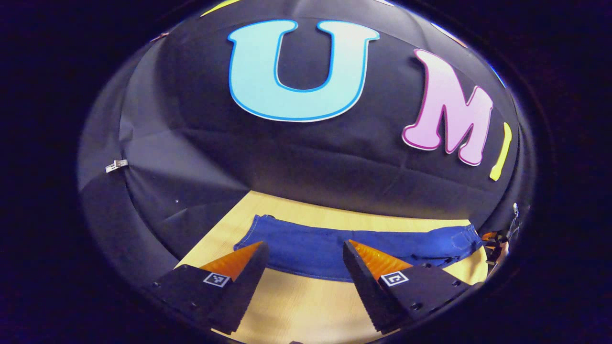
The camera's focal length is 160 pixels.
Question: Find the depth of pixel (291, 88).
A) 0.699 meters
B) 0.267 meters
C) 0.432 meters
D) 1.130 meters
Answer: B

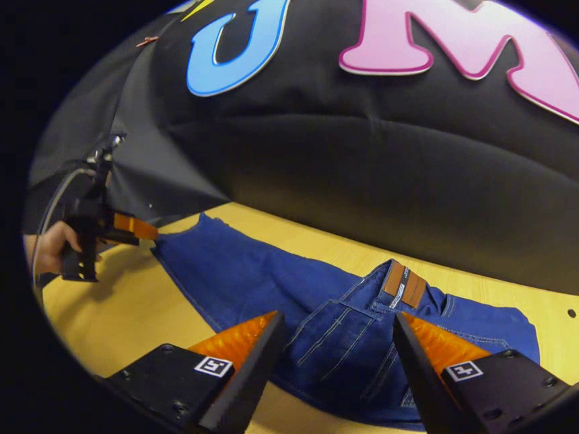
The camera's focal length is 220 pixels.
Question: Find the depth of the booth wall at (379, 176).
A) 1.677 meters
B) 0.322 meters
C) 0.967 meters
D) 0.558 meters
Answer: B

